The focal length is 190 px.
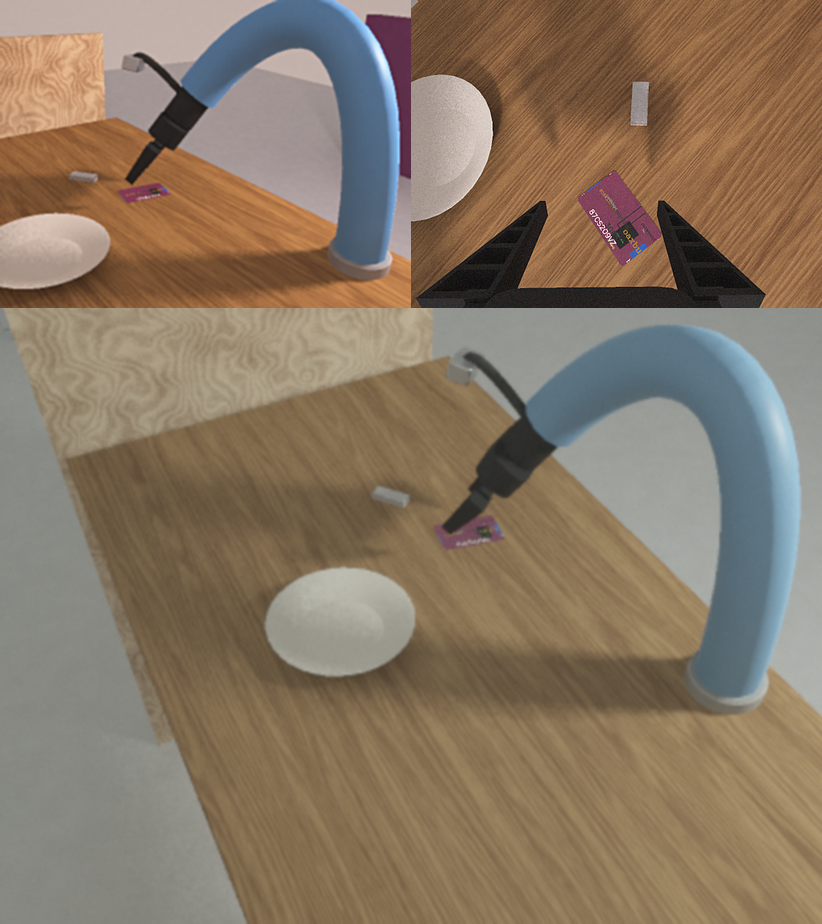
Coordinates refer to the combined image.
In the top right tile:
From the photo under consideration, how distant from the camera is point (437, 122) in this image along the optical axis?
0.855 feet

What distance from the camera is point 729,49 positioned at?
9.14 inches

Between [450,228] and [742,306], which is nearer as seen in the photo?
[742,306]

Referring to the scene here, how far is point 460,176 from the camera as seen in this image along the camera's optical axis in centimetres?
23.9

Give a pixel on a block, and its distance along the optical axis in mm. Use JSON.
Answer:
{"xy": [639, 104], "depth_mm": 222}

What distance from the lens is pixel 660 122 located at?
0.743 ft

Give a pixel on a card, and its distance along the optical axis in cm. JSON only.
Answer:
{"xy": [619, 218], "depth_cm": 21.2}

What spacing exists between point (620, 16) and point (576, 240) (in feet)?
0.94

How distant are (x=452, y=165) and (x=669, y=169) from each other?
0.27 metres

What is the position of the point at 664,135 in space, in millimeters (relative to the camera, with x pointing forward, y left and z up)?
(223, -56, 21)

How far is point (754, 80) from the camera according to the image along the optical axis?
0.728 ft

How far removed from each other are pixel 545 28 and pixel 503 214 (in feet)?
0.83

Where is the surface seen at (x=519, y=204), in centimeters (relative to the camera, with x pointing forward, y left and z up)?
(23.0, 11.5, -5.9)

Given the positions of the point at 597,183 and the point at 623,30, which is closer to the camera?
the point at 597,183

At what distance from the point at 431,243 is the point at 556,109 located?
220 millimetres

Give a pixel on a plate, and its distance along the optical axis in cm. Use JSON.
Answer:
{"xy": [446, 142], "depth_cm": 25.3}

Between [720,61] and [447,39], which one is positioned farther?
[447,39]

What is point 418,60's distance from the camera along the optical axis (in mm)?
290

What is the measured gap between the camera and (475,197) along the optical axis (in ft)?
0.78

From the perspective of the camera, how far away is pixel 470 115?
25.4 cm
